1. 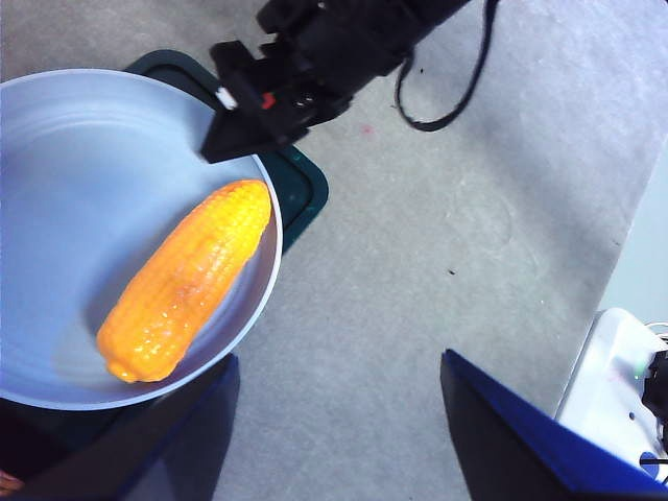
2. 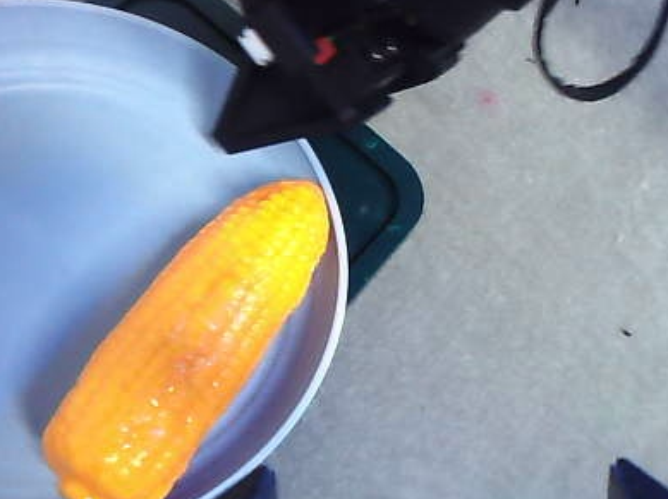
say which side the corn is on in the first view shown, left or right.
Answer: left
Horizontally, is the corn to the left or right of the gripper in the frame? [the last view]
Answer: left
